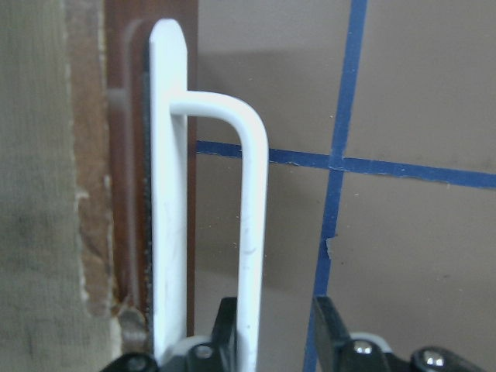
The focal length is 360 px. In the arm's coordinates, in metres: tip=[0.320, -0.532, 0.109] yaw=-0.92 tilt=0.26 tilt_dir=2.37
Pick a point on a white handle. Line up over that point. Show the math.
White handle: pixel (173, 102)
Where the gripper would land: (276, 316)
Error right in the picture ≈ -0.027 m
Error up in the picture ≈ 0.092 m
Picture right, in the arm's axes = (cos(yaw), sin(yaw)) = (cos(-0.92), sin(-0.92)) = (0.606, -0.796)
Picture up, in the arm's axes = (-sin(yaw), cos(yaw)) = (0.796, 0.606)
Move = error right · picture right + error up · picture up = -0.027 · (0.606, -0.796) + 0.092 · (0.796, 0.606) = (0.057, 0.077) m
Goal = tip + move = (0.320, -0.532) + (0.057, 0.077) = (0.377, -0.455) m
Length of the move = √(0.057² + 0.077²) = 0.096 m
Lined up to begin with (within 0.02 m)? 0.096 ≥ 0.02, so no
